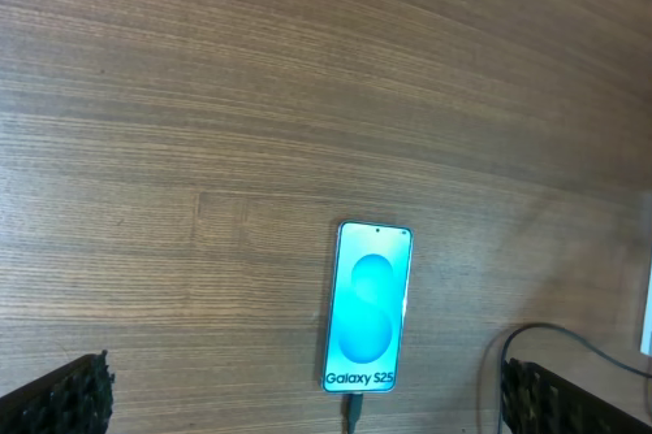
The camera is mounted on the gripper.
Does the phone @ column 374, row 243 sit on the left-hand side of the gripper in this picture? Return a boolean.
false
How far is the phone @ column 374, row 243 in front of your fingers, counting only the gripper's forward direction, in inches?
9.9 in
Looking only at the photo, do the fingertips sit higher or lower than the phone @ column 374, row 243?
lower
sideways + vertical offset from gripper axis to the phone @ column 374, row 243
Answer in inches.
right 2.0 in and down 3.8 in
